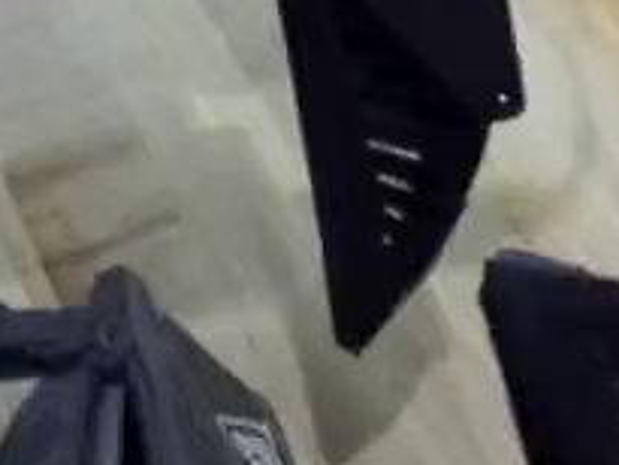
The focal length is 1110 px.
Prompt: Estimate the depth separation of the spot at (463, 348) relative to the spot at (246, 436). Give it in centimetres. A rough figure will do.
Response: 8

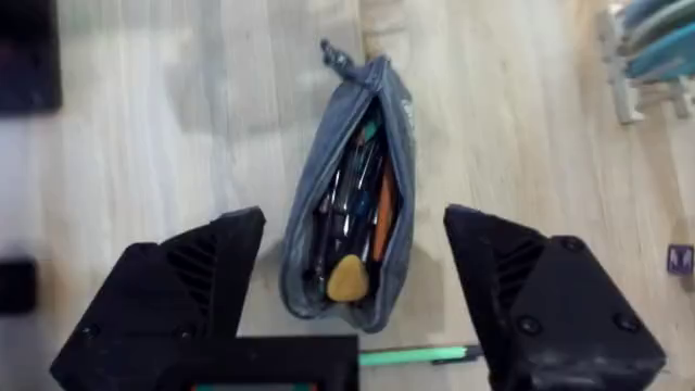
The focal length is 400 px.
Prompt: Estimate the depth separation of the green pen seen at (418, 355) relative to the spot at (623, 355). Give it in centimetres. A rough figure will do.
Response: 25

